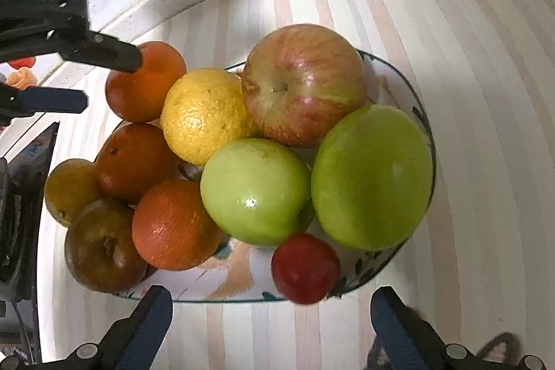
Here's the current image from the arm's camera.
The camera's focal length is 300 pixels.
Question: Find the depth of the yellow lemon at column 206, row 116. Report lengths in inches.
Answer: The distance between the lens and the yellow lemon at column 206, row 116 is 5.9 in.

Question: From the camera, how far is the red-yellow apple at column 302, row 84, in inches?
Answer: From where the picture was taken, the red-yellow apple at column 302, row 84 is about 4.8 in away.

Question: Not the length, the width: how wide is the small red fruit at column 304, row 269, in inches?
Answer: The small red fruit at column 304, row 269 is roughly 1.2 in across.

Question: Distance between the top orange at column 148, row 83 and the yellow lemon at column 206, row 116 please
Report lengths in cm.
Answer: The yellow lemon at column 206, row 116 lies at a distance from the top orange at column 148, row 83 of about 6.3 cm.

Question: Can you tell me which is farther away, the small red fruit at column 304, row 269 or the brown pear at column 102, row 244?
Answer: Of the small red fruit at column 304, row 269 and the brown pear at column 102, row 244, the one sitting further away is the brown pear.

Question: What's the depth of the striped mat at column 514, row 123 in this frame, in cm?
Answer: The striped mat at column 514, row 123 lies at roughly 13.6 cm from the camera.

